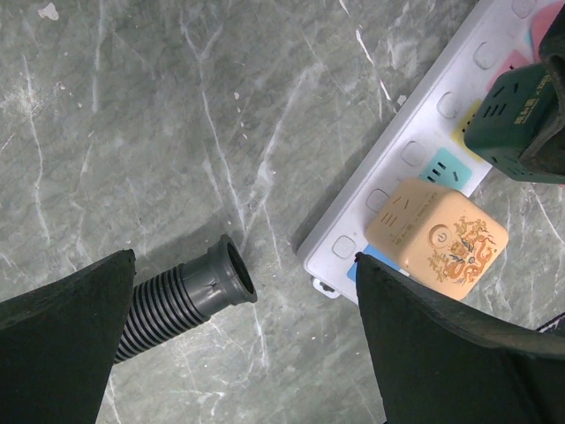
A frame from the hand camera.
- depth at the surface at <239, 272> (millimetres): 284
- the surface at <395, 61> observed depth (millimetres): 296
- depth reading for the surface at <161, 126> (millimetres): 274
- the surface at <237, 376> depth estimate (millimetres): 327
